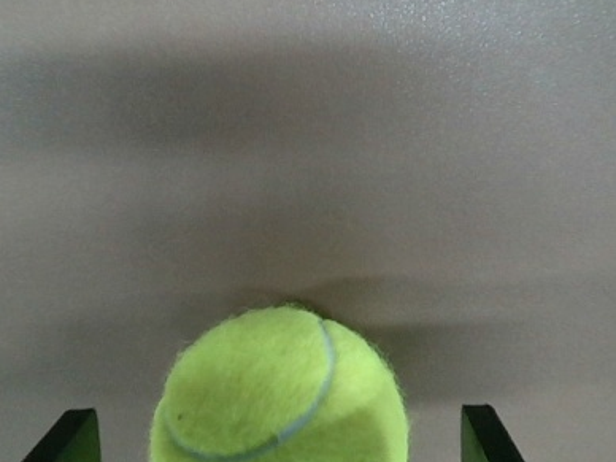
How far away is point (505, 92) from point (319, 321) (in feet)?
0.27

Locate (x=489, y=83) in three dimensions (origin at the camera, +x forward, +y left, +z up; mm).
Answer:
(166, -50, 41)

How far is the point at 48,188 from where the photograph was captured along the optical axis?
18.2 cm

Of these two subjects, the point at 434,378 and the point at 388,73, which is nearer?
the point at 388,73

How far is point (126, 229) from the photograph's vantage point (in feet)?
0.60

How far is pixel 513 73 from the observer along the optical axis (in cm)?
16.5

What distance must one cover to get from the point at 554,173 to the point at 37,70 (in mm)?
149

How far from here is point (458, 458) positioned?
0.661ft

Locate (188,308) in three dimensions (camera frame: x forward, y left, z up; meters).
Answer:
(0.191, 0.037, -0.024)

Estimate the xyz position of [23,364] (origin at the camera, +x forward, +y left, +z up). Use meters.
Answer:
(0.199, 0.091, -0.042)

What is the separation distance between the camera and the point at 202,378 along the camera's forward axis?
158 mm

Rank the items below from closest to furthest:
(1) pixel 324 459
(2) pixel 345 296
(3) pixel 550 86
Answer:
(1) pixel 324 459 → (3) pixel 550 86 → (2) pixel 345 296

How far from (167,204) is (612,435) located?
157mm

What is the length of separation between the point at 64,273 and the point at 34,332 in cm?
2.3

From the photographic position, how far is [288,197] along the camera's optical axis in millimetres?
179

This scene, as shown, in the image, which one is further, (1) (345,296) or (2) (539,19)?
(1) (345,296)

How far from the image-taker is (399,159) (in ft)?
0.57

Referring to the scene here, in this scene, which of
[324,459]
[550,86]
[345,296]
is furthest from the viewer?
[345,296]

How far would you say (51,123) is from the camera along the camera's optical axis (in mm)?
176

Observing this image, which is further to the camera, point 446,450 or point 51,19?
point 446,450

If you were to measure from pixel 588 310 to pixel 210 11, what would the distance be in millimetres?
140

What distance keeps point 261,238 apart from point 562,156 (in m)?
0.09

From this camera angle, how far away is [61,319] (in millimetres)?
194
